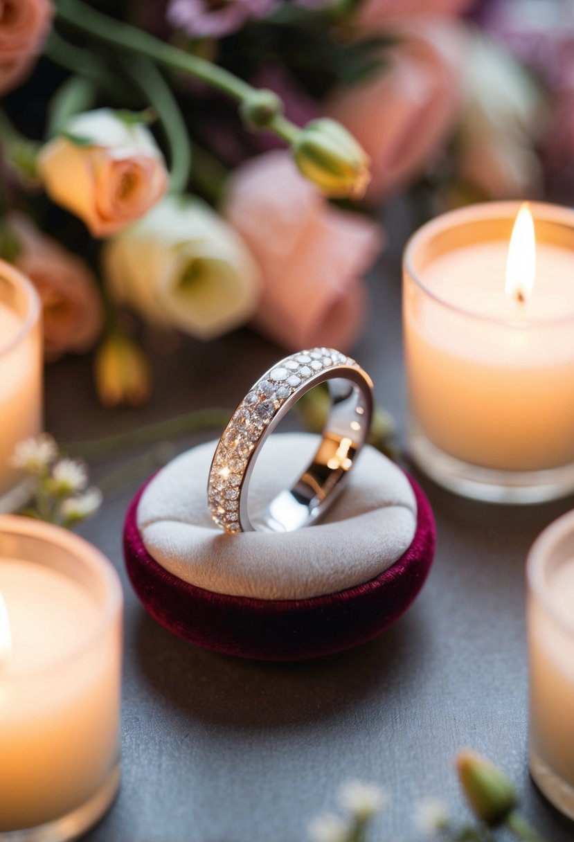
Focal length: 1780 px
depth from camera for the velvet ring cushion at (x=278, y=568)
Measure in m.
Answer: 0.20 m
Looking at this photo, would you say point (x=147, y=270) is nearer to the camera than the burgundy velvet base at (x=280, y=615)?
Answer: no
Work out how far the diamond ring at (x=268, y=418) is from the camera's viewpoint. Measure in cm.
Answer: 20 cm
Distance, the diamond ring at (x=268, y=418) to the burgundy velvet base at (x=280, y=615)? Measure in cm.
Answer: 2 cm
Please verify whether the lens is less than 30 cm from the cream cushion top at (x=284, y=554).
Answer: yes
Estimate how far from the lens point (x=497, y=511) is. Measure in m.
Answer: 0.23 m
